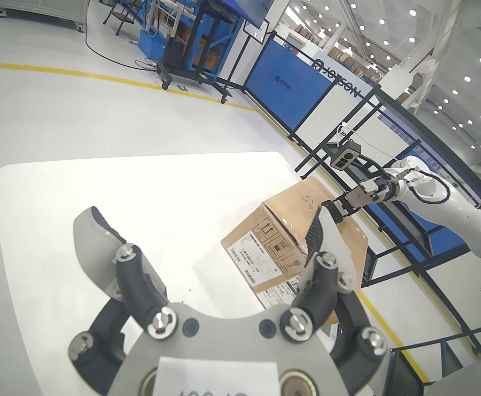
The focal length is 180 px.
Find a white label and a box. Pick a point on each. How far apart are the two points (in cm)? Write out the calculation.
White label: pixel (251, 257), depth: about 37.2 cm
Box: pixel (266, 246), depth: about 33.9 cm
Offset in the image plane: about 4.0 cm
Depth offset = 37.2 - 33.9 = 3.3 cm
Straight-line distance = sqrt(offset in the image plane^2 + depth offset^2) = sqrt(4.0^2 + 3.3^2) = 5.2 cm
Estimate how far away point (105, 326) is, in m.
0.073
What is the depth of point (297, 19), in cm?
366.5
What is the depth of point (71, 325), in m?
0.221
